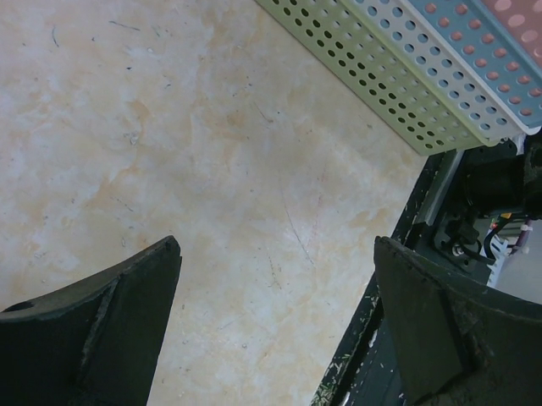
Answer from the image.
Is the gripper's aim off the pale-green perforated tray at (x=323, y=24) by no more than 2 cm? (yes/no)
No.
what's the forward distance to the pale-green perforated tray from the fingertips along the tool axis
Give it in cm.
24.2
